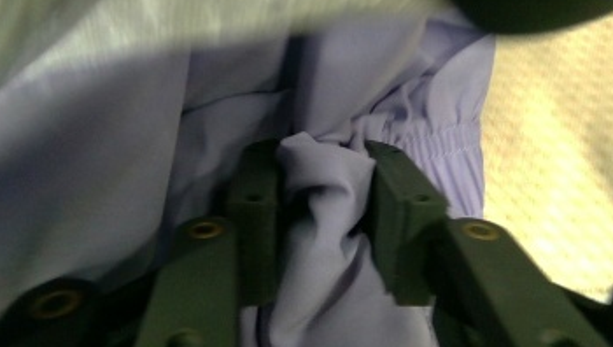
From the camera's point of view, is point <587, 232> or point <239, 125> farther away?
point <587, 232>
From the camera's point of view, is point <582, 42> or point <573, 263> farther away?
point <582, 42>
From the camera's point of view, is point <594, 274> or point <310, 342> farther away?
point <594, 274>
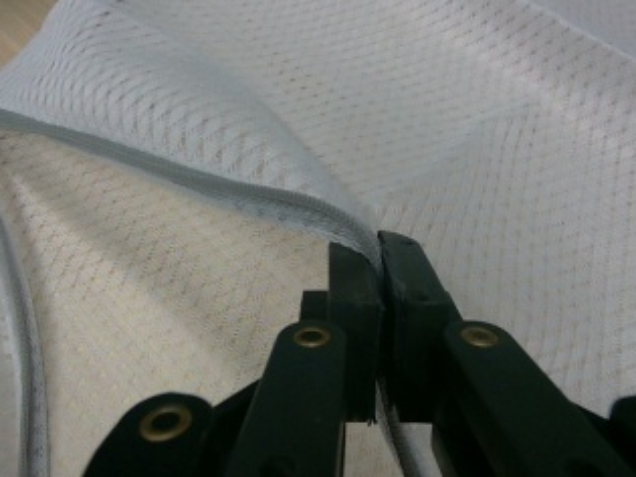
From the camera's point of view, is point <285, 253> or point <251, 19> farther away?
point <251, 19>
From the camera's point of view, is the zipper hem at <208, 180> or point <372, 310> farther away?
zipper hem at <208, 180>
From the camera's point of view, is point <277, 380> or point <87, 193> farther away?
point <87, 193>
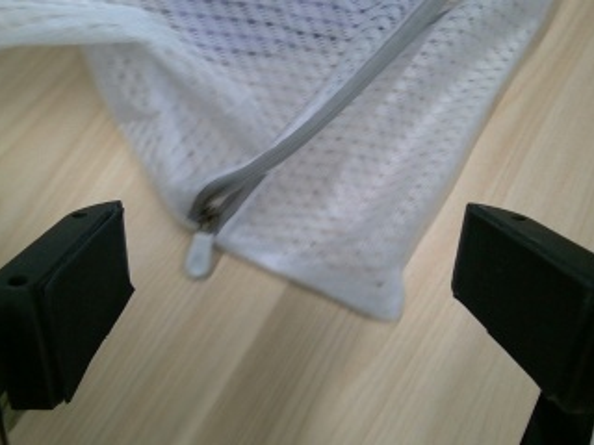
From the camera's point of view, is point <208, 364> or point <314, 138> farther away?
point <314, 138>
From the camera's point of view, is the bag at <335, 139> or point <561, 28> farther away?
point <561, 28>
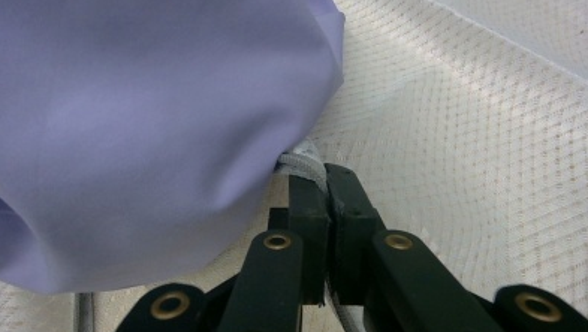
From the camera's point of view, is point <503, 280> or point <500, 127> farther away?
point <500, 127>
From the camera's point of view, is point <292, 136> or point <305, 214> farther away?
point <292, 136>
